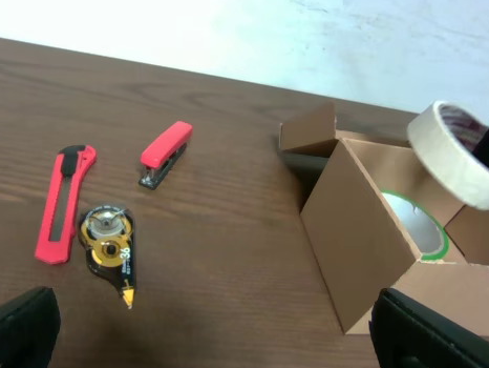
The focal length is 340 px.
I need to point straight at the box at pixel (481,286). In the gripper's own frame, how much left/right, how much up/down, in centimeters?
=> The gripper should go 19.0 cm right and 9.6 cm down.
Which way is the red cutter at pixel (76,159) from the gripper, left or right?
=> Looks like left.
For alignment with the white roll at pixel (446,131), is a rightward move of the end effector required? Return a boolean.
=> True
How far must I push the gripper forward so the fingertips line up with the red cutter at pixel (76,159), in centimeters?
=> Still 24.9 cm.
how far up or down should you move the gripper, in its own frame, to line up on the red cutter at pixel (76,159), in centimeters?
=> Shift 5.3 cm down.
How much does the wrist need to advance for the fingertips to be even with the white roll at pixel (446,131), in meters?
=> Around 0.163 m to go.
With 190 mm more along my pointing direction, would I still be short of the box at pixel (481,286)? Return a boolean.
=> False
